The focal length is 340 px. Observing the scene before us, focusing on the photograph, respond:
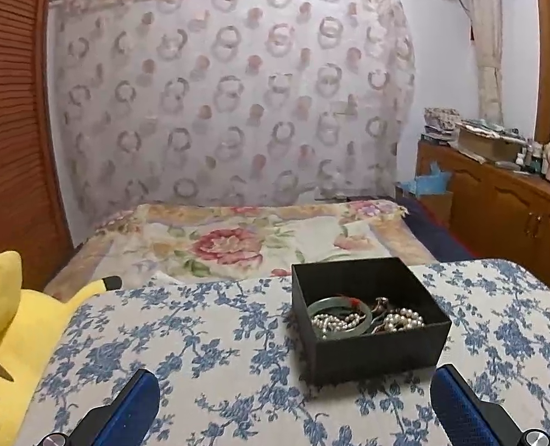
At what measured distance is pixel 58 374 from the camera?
0.906 feet

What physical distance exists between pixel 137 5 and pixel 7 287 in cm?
196.2

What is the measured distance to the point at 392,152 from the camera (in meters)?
2.209

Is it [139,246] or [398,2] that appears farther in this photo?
[398,2]

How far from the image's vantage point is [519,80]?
160.2 cm

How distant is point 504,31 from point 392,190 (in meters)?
1.477

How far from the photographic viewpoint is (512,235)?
1.381 m

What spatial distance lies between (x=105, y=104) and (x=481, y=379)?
2.249 meters

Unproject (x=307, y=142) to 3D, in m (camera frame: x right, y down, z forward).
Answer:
(0.206, -0.531, 2.155)

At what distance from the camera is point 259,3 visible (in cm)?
178.7

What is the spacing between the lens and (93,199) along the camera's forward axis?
2.059 meters

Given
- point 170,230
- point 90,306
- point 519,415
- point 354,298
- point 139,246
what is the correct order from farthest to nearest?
point 170,230 > point 139,246 > point 90,306 > point 354,298 > point 519,415

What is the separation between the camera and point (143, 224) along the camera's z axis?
1.296 metres

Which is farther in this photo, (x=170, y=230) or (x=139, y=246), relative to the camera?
(x=170, y=230)

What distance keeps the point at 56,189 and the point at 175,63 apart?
113.7cm

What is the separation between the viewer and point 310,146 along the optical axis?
2.166 meters

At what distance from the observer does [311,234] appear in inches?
50.28

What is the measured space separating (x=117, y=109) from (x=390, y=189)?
190.9 cm

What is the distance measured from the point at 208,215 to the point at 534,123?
1.942m

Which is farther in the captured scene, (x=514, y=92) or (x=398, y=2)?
(x=398, y=2)

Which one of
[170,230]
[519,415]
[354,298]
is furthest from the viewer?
[170,230]

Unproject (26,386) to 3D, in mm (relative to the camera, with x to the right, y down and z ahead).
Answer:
(-414, 241, 390)

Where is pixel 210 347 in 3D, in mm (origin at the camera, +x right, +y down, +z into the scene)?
(-68, 126, 325)
